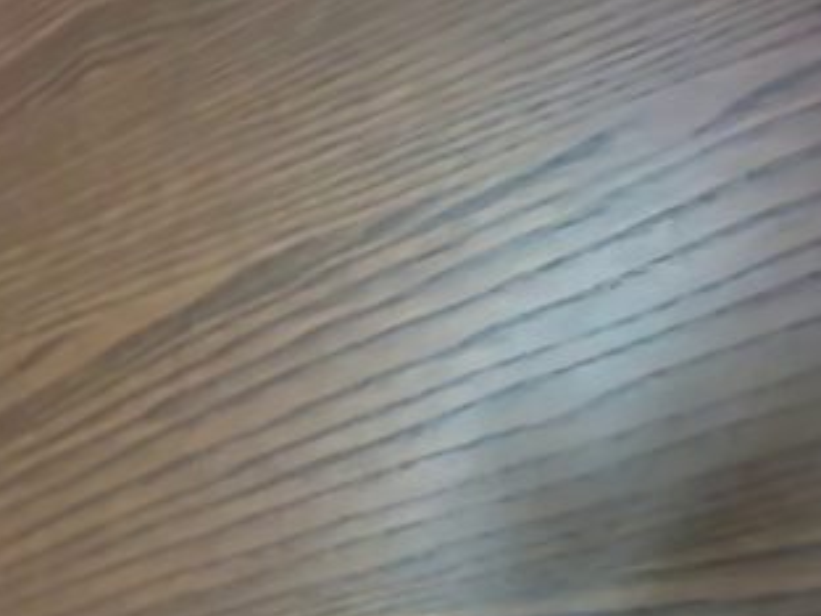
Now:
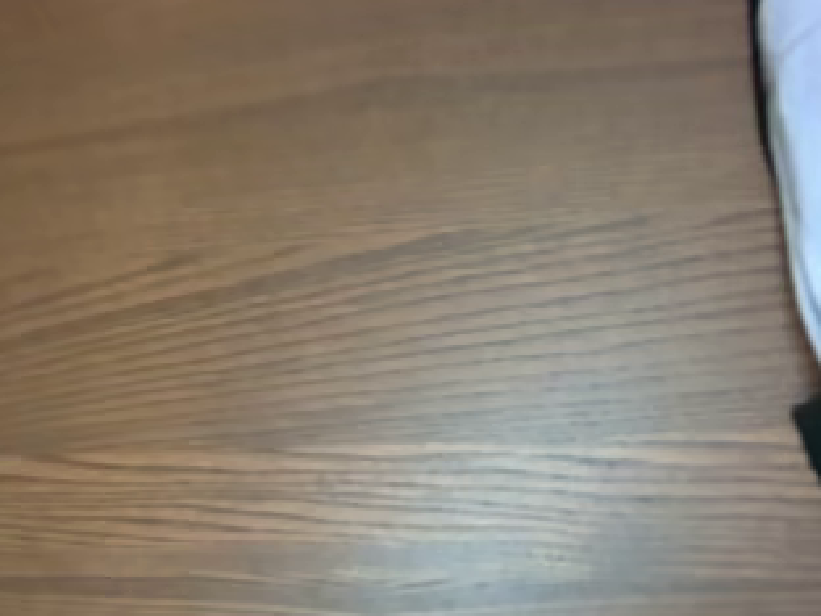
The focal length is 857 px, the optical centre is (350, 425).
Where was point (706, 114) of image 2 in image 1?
out of view
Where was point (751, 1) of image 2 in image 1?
out of view
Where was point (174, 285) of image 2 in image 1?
out of view
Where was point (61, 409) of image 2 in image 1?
out of view
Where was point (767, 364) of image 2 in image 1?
out of view
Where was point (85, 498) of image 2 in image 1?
out of view
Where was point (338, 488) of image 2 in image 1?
out of view
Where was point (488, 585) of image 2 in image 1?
out of view
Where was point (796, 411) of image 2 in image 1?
out of view
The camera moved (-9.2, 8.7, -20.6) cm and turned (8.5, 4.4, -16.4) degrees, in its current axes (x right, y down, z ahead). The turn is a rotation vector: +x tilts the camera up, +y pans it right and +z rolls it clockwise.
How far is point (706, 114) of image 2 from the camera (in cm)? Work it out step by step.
Same point in image 1: out of view, so can't triangulate
Estimated depth ~ 45.8 cm
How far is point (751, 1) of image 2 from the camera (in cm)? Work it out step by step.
Same point in image 1: out of view, so can't triangulate
Estimated depth ~ 46.2 cm
